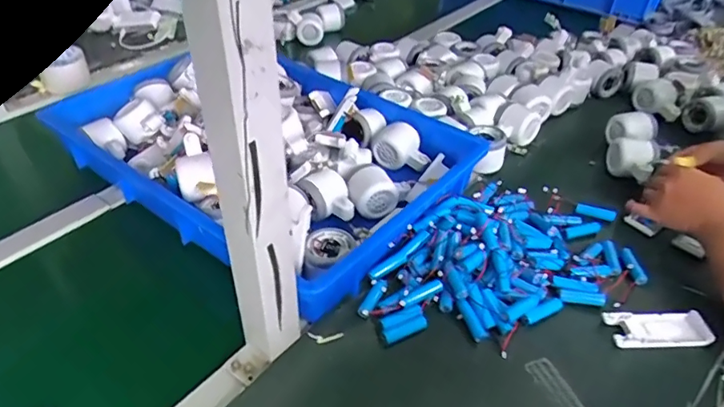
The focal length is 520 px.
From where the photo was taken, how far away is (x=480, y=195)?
0.694 metres

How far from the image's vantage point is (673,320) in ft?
1.857

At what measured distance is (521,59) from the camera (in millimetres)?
998

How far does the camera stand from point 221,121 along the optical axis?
1.143 ft

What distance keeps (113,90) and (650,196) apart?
2.691 ft

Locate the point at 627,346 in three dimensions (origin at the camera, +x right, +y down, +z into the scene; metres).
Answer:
(0.278, 0.150, 0.544)

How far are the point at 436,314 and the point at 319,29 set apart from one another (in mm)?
836

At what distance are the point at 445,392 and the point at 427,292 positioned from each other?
10.5cm

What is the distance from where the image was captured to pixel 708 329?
55.3 cm

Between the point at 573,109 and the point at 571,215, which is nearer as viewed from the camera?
the point at 571,215

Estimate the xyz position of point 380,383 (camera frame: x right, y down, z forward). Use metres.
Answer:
(0.019, 0.181, 0.521)

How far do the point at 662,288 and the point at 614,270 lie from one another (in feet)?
0.188

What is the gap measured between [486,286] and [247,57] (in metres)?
0.375

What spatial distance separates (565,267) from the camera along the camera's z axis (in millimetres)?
624

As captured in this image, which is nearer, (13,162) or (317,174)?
(317,174)

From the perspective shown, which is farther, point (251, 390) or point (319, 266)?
point (319, 266)

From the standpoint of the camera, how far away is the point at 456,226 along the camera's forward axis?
61.1cm

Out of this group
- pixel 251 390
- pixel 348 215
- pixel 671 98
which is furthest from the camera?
pixel 671 98

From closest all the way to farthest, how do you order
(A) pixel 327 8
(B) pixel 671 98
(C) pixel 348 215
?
1. (C) pixel 348 215
2. (B) pixel 671 98
3. (A) pixel 327 8

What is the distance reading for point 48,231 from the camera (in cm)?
70.1

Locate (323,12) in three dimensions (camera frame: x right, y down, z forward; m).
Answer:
(-0.092, -0.464, 1.259)

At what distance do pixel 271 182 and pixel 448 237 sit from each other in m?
0.284

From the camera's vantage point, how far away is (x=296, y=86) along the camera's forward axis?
2.625ft
